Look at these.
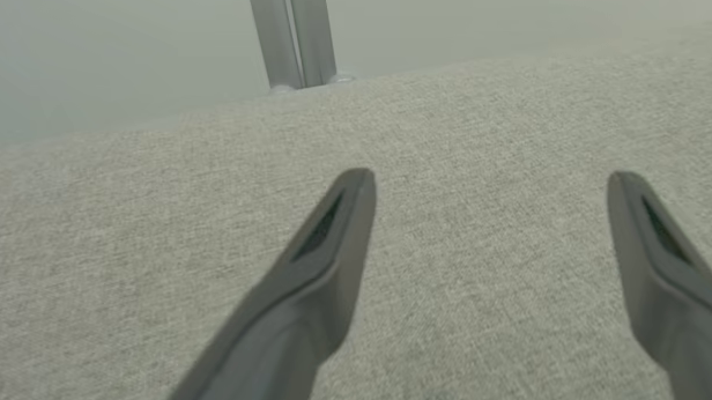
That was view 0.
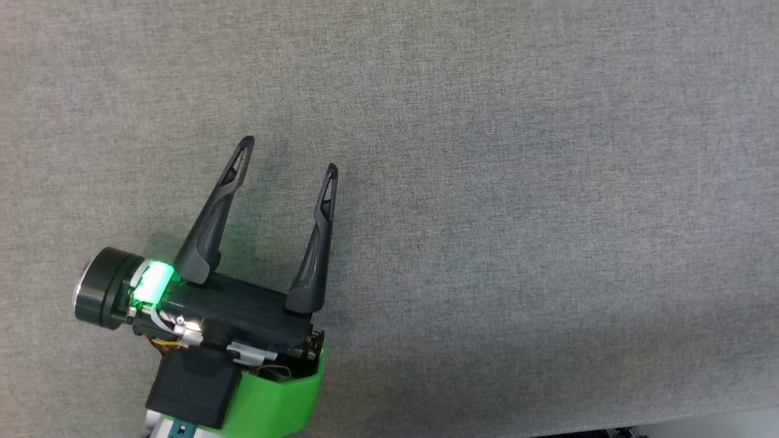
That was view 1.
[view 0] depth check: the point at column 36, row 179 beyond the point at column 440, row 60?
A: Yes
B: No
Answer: B
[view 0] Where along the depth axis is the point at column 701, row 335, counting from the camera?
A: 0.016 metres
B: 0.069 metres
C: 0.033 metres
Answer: B
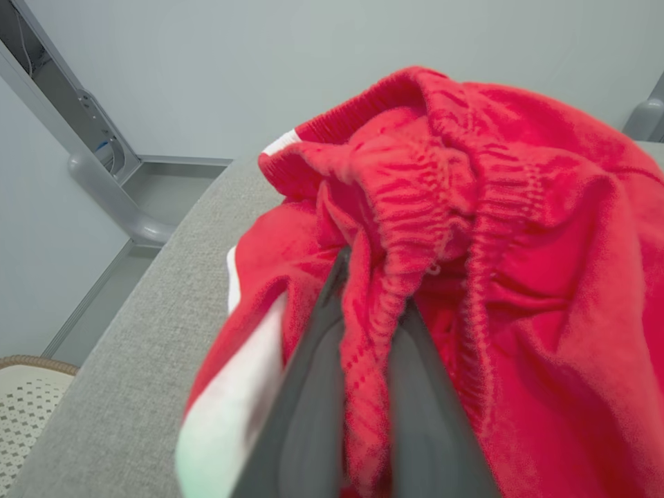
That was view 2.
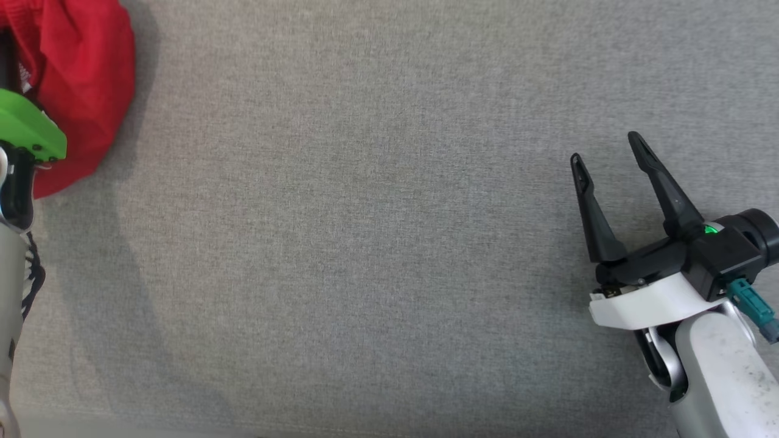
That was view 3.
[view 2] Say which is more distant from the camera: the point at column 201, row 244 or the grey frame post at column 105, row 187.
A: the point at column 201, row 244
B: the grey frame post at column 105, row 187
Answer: B
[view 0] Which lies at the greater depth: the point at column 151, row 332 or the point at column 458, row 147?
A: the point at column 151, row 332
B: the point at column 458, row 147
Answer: B
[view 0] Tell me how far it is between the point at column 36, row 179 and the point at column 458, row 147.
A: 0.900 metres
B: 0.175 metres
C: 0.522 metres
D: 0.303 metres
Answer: B
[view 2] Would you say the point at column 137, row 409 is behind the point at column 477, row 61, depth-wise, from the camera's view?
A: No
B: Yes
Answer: A
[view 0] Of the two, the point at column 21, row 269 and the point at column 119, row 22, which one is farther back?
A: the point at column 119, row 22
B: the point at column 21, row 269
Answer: A
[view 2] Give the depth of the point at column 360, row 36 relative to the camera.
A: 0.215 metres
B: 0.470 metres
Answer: B
